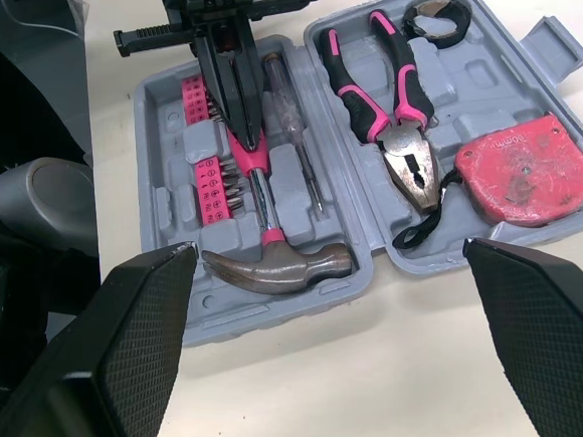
[request] Farther one, the surface at x=347, y=66 or the surface at x=417, y=154?
[reply] surface at x=347, y=66
[request] Need to know the nearer one: the surface at x=286, y=85 or the surface at x=361, y=188.
[reply] surface at x=361, y=188
[request] From this vantage point, how far off is the surface at x=206, y=275 (meters)? Just the number.
[reply] 0.217
[request] Which is at a greater distance from the camera, the surface at x=139, y=184 or the surface at x=414, y=236?
[reply] surface at x=139, y=184
[request] Please estimate how far the surface at x=206, y=275 lies from the surface at x=286, y=85. I need it in meters. Just the number.
[reply] 0.136
